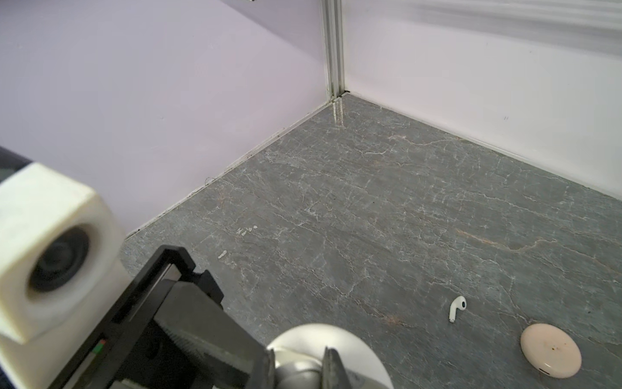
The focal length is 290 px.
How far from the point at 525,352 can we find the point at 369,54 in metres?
0.593

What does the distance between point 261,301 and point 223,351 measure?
11.95 inches

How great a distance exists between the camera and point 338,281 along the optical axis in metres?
0.411

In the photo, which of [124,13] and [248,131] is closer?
[124,13]

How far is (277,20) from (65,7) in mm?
364

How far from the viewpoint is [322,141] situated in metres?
0.637

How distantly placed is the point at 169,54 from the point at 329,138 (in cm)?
33.8

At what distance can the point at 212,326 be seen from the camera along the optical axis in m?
0.120

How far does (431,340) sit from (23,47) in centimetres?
62.4

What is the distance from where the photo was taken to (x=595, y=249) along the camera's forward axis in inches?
15.73

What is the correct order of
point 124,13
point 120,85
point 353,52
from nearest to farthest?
1. point 124,13
2. point 120,85
3. point 353,52

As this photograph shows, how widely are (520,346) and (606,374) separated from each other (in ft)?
0.241

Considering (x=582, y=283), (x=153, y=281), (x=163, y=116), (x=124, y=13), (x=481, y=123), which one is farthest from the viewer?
(x=481, y=123)

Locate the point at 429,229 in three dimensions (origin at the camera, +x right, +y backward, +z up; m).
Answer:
(0.179, -0.452, -0.050)

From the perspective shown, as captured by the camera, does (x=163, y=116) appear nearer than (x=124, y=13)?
No

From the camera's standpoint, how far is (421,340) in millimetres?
348

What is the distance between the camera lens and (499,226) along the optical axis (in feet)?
1.447

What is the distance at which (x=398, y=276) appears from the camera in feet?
1.329

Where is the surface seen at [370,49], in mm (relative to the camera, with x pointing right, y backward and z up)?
(133, -676, 308)

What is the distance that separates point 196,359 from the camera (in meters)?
0.132

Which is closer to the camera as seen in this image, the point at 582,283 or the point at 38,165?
the point at 38,165

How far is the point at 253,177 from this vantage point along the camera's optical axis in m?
0.585

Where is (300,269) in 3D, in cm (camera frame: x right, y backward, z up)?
(-1.7, -43.2, -10.5)
